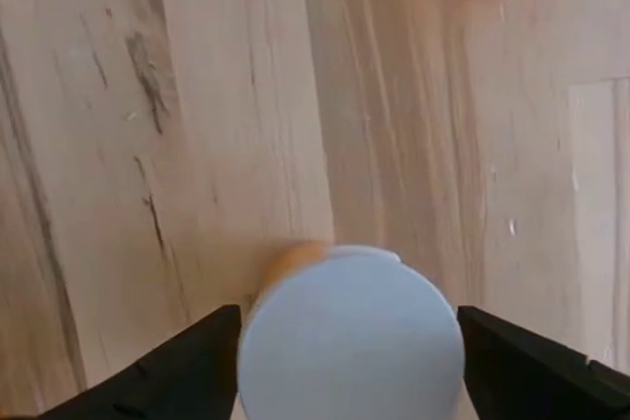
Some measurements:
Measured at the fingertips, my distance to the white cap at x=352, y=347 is 2 centimeters.
